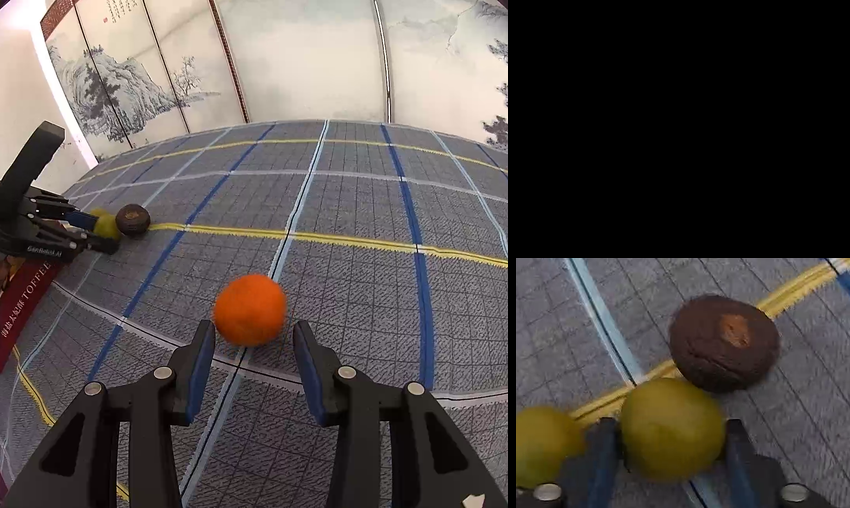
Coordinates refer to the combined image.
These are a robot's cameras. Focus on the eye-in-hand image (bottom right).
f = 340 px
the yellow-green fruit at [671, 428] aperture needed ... 3 cm
